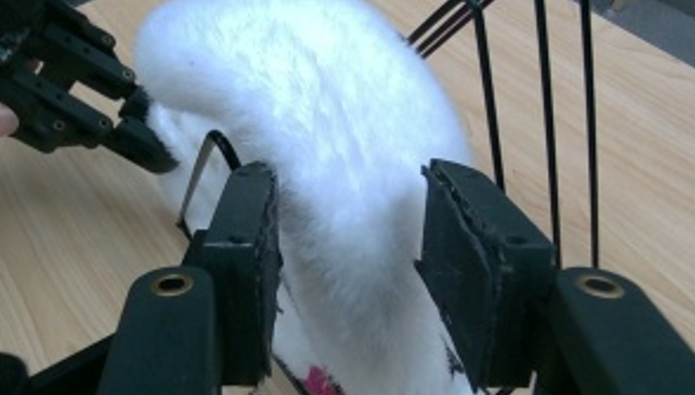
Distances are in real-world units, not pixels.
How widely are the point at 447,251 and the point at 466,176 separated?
0.051 feet

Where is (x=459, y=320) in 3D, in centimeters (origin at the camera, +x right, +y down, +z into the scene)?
(1.9, 2.1, 8.9)

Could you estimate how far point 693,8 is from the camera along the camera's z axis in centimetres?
139.5

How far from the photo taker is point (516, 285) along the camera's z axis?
75 millimetres

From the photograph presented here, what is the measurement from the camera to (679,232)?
0.332 meters

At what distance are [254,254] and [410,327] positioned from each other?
87mm

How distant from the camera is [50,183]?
0.330 m

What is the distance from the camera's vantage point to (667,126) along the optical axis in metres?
0.379

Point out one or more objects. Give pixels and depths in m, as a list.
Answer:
- rack [589, 62]: 0.217 m

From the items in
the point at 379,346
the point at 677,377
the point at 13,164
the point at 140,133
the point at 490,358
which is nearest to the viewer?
the point at 677,377

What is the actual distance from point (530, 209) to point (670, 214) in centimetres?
8.7

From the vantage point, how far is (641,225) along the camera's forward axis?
334 millimetres

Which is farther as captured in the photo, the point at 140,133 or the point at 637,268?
the point at 637,268

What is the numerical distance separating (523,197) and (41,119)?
28.1cm

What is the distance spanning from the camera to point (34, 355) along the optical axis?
0.270 m

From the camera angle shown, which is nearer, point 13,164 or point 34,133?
point 34,133

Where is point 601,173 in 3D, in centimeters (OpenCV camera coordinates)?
(16.8, -1.6, 35.4)

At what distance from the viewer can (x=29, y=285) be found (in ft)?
0.957
